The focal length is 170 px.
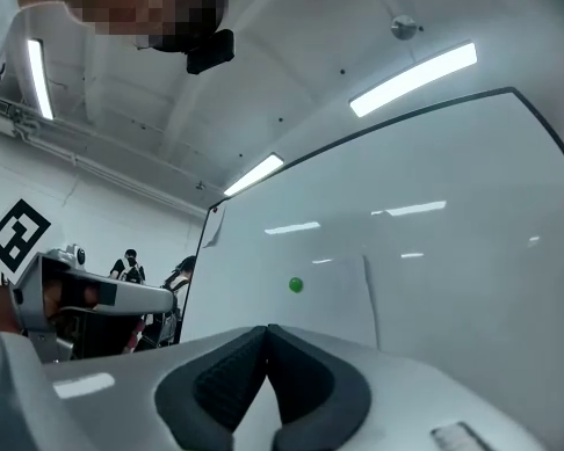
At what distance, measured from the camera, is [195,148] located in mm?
2922

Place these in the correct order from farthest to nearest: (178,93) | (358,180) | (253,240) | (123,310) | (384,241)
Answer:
(178,93)
(253,240)
(358,180)
(384,241)
(123,310)

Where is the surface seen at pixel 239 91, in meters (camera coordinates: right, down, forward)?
(-0.546, -1.861, 2.059)

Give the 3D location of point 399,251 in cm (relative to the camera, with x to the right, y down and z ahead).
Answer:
(19.6, 4.0, 26.3)

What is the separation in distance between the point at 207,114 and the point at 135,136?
5.385ft

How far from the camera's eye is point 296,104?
7.303 feet

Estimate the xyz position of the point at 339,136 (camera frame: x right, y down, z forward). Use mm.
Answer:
(891, -1374, 2520)

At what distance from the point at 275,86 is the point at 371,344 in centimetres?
270.8

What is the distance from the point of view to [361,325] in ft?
0.824

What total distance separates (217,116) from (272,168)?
4.337 feet

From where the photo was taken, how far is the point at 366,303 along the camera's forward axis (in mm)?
263

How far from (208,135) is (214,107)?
0.543 m

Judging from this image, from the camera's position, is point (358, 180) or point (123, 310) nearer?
point (123, 310)

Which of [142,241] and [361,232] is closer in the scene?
[361,232]

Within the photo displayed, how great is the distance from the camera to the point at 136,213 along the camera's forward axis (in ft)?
8.409

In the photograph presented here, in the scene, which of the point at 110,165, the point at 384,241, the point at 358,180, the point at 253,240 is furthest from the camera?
the point at 110,165

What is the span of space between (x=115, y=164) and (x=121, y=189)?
1.639 feet

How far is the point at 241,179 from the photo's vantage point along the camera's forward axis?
2.376 meters

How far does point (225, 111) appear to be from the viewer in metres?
2.331

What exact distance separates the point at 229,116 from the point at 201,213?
188.0cm

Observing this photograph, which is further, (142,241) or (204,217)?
(204,217)

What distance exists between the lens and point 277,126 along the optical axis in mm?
2560

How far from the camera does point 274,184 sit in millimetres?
556
